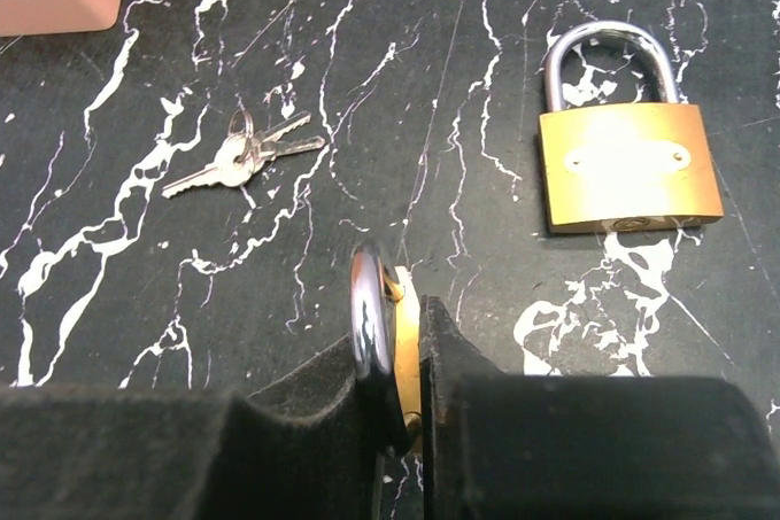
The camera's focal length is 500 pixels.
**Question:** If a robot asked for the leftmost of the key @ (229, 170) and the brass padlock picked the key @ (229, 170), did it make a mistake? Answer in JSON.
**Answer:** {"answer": "no"}

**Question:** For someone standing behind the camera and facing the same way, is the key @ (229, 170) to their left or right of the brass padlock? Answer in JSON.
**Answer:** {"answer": "left"}

